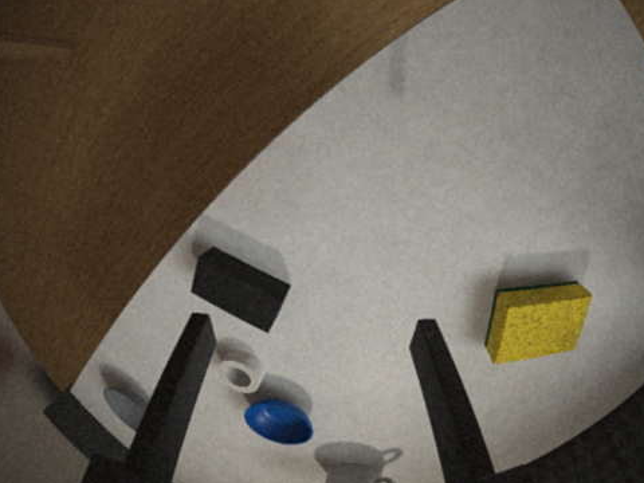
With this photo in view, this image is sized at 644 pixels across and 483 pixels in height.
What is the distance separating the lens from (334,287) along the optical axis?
0.836 ft

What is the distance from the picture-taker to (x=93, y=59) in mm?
999

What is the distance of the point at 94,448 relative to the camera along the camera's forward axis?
46.1cm

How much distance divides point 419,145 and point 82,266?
2093 mm

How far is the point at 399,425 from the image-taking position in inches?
11.97

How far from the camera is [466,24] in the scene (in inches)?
6.46

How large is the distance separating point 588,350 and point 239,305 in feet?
1.330

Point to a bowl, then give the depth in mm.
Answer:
(279,421), 329 mm

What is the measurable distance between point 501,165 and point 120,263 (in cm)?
174.9

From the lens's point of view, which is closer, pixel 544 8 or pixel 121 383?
pixel 544 8

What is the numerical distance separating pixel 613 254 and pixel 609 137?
11.9 centimetres

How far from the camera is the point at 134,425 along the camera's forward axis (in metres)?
0.404

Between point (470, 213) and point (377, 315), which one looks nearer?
point (470, 213)

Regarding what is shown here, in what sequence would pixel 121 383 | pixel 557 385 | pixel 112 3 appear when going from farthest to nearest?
1. pixel 112 3
2. pixel 121 383
3. pixel 557 385

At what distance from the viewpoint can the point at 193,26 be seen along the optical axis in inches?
35.52

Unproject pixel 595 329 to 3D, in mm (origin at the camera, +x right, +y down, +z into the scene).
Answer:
(319, 101, 220)

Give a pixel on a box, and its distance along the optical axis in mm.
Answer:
[239, 289], 237 mm

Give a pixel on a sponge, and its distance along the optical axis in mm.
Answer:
[535, 321], 199 mm

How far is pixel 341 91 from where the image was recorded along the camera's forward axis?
0.659ft

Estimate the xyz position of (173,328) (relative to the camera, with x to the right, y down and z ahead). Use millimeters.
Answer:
(-180, 106, 311)
